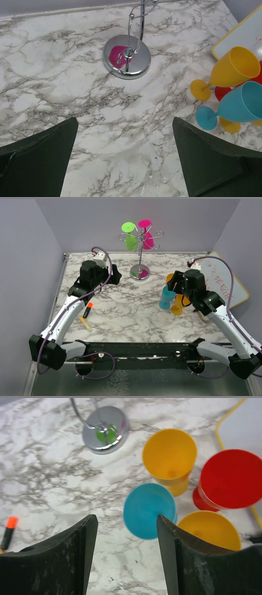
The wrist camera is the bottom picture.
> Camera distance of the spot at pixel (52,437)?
Roughly 21.4 in
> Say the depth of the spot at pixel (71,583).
Roughly 3.4 in
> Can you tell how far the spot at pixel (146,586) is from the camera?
Roughly 14.9 in
